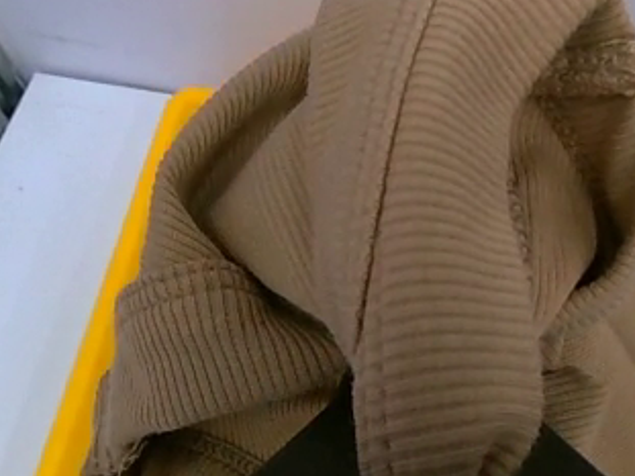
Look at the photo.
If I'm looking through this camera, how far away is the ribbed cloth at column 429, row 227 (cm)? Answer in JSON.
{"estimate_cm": 8.9}
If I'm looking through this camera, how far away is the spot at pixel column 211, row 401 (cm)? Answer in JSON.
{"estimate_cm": 12.1}
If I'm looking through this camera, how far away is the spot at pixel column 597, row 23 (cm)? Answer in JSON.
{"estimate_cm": 11.4}
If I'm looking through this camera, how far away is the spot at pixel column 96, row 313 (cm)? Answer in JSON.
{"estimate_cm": 45.2}
